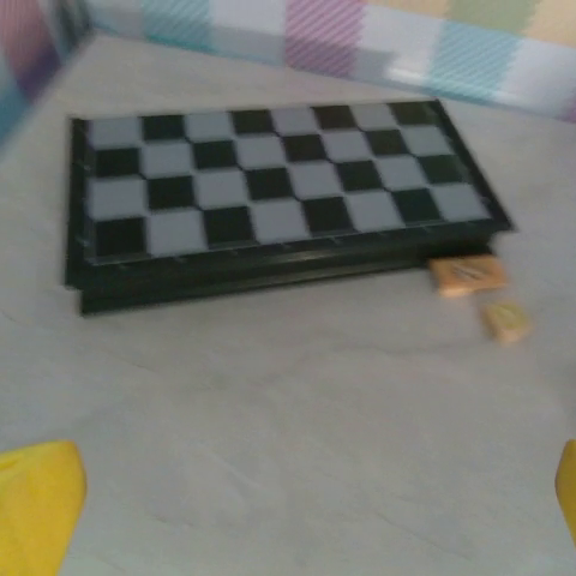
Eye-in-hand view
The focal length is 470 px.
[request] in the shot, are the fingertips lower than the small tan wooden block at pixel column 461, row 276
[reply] Yes.
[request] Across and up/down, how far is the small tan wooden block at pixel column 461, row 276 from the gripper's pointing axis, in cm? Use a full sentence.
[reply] The alignment correction needed for the small tan wooden block at pixel column 461, row 276 in the tool frame is 12.2 centimeters to the right and 9.2 centimeters down.
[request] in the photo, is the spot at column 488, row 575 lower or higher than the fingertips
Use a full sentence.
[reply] In the photo, the spot at column 488, row 575 appears lower than the fingertips.
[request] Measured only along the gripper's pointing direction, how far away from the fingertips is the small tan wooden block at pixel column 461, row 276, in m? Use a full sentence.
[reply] The fingertips would draw level with the small tan wooden block at pixel column 461, row 276 after a forward move of 0.294 meters.
